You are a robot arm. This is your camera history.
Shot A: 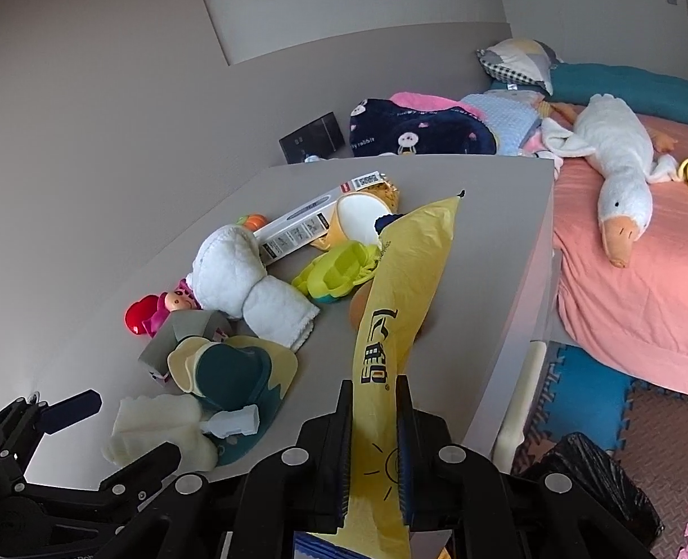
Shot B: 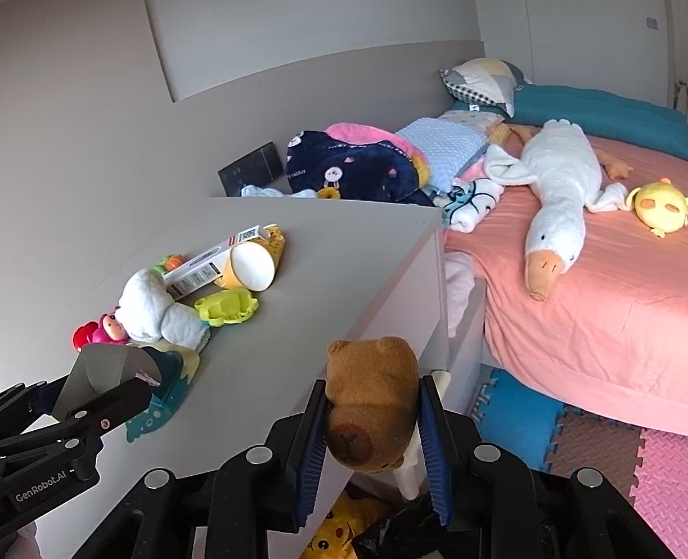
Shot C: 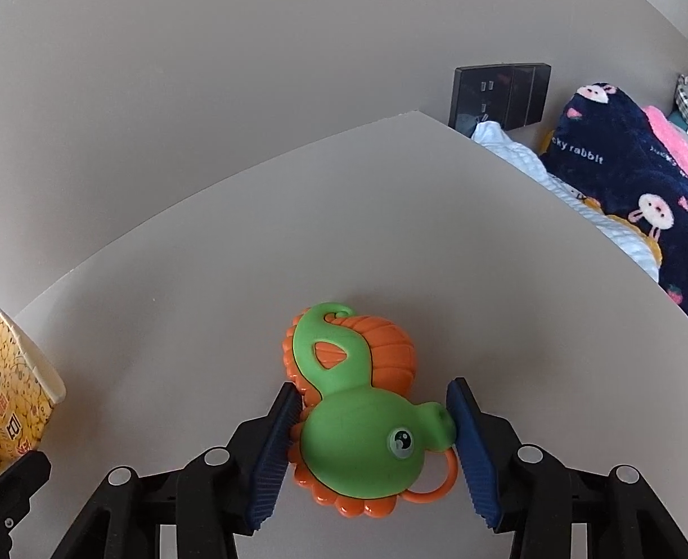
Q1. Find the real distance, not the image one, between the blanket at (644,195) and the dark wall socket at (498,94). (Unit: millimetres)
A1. About 191 millimetres

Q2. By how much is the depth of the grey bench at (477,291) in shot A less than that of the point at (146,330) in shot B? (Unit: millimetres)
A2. 82 millimetres

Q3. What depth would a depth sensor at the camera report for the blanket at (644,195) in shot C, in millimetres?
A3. About 250 millimetres

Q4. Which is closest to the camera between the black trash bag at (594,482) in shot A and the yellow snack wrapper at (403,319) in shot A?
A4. The yellow snack wrapper

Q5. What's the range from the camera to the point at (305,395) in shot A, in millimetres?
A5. About 198 millimetres

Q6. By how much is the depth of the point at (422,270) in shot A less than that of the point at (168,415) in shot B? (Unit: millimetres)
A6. 107 millimetres

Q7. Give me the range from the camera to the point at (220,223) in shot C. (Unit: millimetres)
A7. About 203 millimetres

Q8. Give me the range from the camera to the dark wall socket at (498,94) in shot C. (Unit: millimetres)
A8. About 306 millimetres

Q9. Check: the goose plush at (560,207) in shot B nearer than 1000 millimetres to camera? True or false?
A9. True

